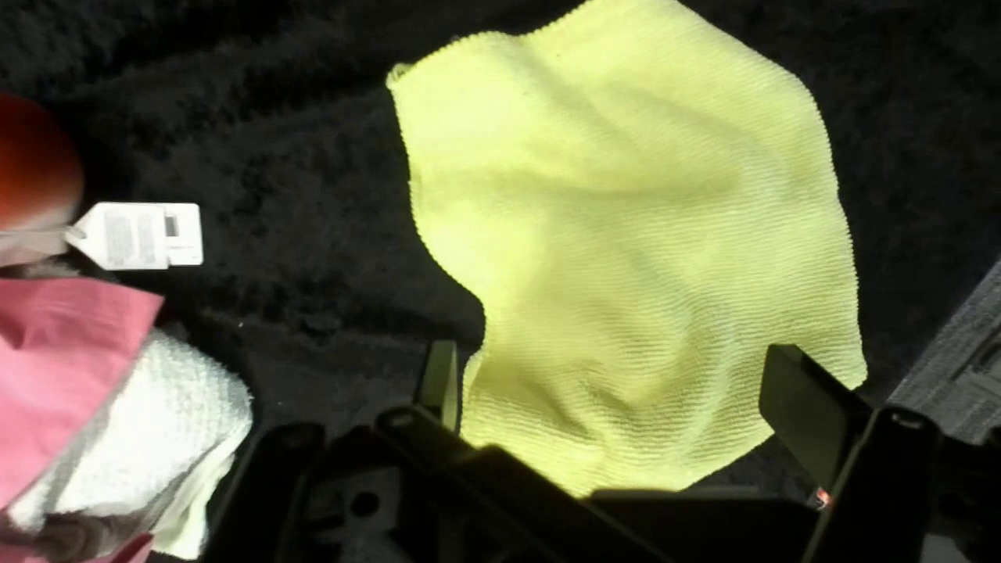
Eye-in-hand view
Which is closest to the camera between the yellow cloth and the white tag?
The yellow cloth.

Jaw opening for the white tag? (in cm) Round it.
3 cm.

